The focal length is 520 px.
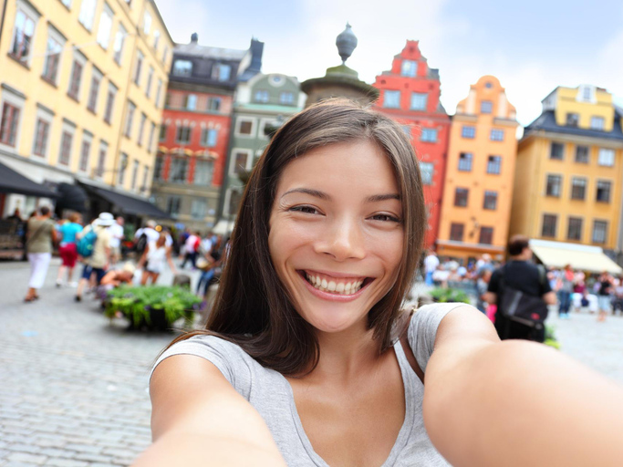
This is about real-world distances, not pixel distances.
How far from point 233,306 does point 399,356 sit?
1.55ft

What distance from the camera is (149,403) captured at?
468 cm

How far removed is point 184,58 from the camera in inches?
1540

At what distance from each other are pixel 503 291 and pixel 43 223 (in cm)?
767

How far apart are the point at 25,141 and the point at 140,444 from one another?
53.5 ft

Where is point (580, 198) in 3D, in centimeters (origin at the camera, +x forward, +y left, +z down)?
(3223, -1679, -219)

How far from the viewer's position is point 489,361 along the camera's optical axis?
72 centimetres

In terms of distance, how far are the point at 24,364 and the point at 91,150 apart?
63.1ft

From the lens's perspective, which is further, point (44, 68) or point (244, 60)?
point (244, 60)

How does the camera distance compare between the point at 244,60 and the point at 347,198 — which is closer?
the point at 347,198

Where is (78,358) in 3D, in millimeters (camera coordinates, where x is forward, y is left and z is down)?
(5980, 2643, 1416)

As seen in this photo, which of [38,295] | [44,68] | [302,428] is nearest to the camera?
[302,428]

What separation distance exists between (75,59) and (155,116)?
1222 cm

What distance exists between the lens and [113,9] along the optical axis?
62.0ft

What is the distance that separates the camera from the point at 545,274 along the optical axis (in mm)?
5285

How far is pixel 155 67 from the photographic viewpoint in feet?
93.7

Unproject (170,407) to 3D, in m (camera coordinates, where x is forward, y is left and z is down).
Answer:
(0.87, 0.24, 0.29)

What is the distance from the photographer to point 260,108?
3736 centimetres

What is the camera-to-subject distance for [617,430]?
1.70ft

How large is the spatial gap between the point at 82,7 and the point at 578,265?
92.1 ft

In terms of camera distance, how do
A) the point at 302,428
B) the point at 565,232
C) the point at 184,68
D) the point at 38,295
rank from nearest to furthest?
the point at 302,428 → the point at 38,295 → the point at 565,232 → the point at 184,68

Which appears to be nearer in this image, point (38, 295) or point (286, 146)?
point (286, 146)

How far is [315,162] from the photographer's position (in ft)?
4.04
